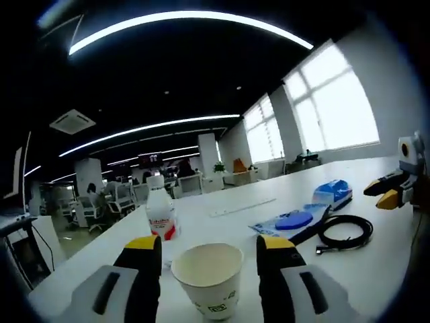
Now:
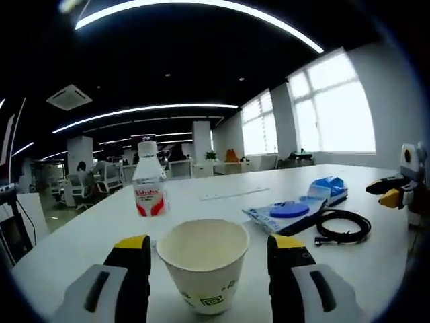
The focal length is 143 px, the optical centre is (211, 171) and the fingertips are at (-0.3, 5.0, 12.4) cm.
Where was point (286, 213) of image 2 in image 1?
[290, 225]
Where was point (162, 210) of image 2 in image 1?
[174, 235]
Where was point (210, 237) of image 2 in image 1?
[215, 259]
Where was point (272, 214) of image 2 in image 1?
[277, 227]
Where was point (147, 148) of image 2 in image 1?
[155, 181]
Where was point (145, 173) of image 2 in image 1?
[156, 204]
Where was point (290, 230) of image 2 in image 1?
[292, 241]
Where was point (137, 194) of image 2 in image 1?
[151, 223]
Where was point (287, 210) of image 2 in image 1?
[292, 222]
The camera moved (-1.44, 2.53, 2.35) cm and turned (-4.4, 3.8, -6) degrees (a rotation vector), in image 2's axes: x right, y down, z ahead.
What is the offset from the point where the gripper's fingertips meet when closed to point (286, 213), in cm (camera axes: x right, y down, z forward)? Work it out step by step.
Match in image 1: (290, 225)
Lens distortion: too large to triangulate
Depth by eye ~ 25.7 cm
Right of the camera ~ 15.5 cm
Down from the camera ~ 8.7 cm
Offset = (right, down, depth) - fingertips = (15.5, 8.7, 25.7) - (-0.3, 5.0, 12.4) = (15.8, 3.7, 13.3) cm
Between the fingers? no
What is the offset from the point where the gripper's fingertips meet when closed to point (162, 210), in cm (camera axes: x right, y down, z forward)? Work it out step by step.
Match in image 1: (174, 235)
Lens distortion: small
With the camera's turn undone = (174, 235) rotated by (4.4, -3.8, 6) degrees = (159, 219)
Parallax in y = 219 - 210 = 9 px, too small to triangulate
Depth by eye ~ 20.1 cm
Right of the camera ~ -7.4 cm
Down from the camera ~ 6.0 cm
Offset = (right, down, depth) - fingertips = (-7.4, 6.0, 20.1) - (-0.3, 5.0, 12.4) = (-7.1, 1.0, 7.7) cm
Between the fingers? no
